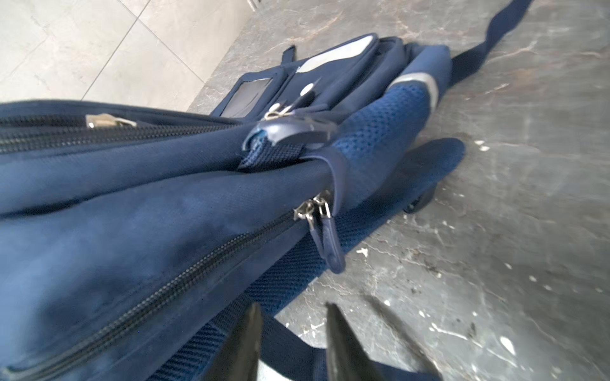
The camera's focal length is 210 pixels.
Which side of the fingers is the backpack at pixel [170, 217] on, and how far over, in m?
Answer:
0.047 to the left
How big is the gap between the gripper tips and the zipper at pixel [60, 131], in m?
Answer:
0.116
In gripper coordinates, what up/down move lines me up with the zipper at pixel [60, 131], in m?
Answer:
0.070 up
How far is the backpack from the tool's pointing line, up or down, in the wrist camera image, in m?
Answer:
0.044 up
